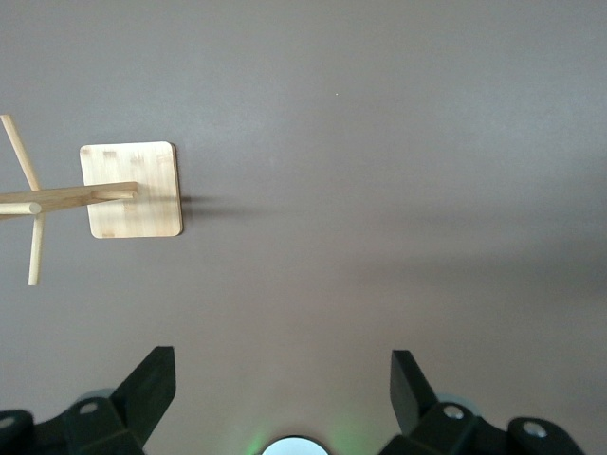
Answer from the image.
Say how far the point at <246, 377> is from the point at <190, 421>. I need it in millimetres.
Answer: 149 mm.
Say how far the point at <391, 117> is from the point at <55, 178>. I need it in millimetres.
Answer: 581 mm.
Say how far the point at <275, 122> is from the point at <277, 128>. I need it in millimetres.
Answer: 10 mm.
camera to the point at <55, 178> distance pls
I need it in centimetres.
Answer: 63 cm.
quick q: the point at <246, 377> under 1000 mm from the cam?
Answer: Yes.
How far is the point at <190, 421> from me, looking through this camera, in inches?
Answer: 28 in.
